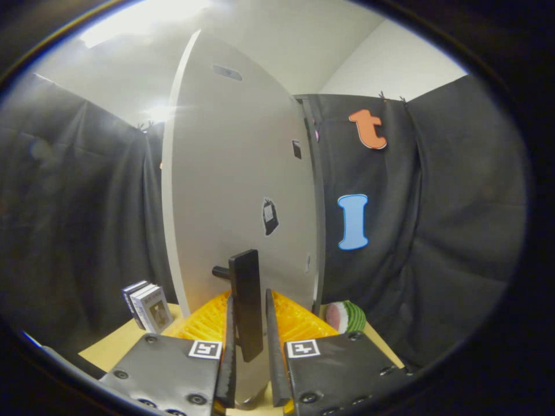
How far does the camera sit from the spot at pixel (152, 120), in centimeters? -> about 92.8 cm
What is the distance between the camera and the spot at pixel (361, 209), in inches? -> about 32.3 in
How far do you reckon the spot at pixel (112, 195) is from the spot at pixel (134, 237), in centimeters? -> about 29.1 cm
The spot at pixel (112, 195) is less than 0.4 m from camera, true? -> no
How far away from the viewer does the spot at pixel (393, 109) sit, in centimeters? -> about 74.9 cm
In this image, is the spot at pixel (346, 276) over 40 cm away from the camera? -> yes
